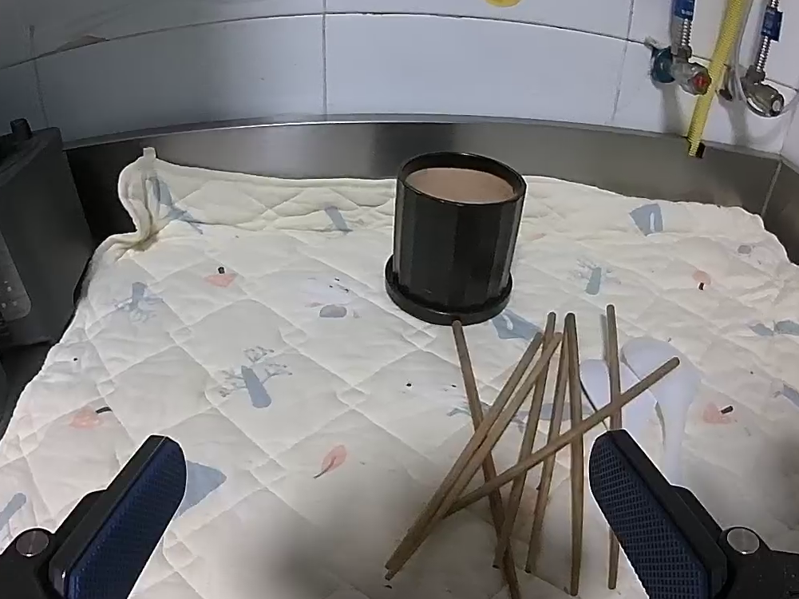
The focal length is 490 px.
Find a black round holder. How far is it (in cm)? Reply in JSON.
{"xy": [456, 216], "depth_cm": 34.5}
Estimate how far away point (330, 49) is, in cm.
44.3
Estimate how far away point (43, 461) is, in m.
0.269
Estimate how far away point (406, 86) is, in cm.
47.4
